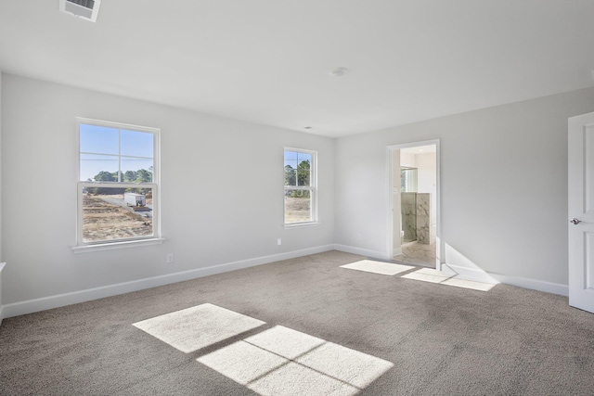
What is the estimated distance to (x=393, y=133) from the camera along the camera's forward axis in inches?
216

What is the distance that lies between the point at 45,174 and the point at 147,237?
132 centimetres

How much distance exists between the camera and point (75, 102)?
11.3 feet

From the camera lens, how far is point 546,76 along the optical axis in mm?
3139

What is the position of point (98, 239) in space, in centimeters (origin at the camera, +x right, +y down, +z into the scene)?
(-241, 51, 367)

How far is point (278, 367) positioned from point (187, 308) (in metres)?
1.55

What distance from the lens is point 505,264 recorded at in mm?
4160

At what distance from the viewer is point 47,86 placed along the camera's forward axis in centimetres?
329

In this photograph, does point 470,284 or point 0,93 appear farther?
point 470,284

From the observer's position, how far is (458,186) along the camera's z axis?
4598mm

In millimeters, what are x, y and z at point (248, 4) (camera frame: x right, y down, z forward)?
(-319, -1270, 1979)

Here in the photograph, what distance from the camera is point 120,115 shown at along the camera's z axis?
3.77 metres

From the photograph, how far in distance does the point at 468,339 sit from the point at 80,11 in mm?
3849

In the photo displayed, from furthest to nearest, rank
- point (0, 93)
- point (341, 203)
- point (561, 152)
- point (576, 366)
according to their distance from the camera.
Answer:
point (341, 203) → point (561, 152) → point (0, 93) → point (576, 366)

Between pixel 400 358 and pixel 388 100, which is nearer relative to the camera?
pixel 400 358

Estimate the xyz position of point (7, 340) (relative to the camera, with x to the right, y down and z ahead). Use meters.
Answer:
(-2.46, 1.22, 2.57)

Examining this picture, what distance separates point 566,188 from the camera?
3.63m

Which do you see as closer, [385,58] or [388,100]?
[385,58]

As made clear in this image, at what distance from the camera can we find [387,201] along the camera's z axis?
562cm

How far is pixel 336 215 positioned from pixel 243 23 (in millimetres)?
4829

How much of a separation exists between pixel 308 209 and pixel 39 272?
429 centimetres

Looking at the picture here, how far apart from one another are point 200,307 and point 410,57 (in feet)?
10.8

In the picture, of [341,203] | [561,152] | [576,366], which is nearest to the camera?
[576,366]
